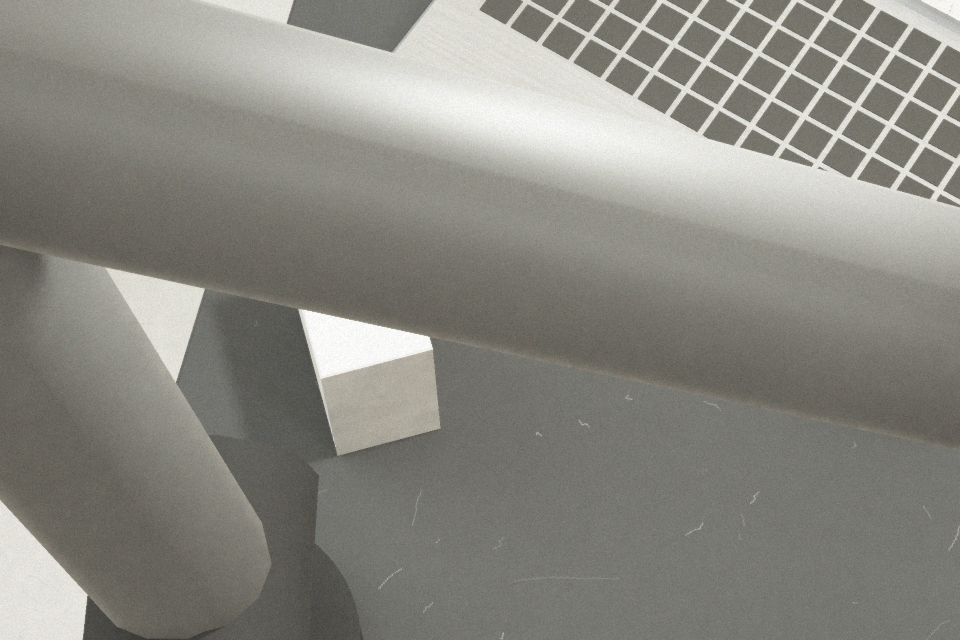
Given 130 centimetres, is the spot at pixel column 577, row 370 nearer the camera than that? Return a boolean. True
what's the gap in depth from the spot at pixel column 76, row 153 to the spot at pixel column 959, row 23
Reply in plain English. It's 59.4 centimetres farther away.
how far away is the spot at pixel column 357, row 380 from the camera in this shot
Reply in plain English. 94.8 centimetres, roughly.
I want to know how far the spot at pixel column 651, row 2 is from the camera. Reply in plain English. I'd say 110.7 centimetres.
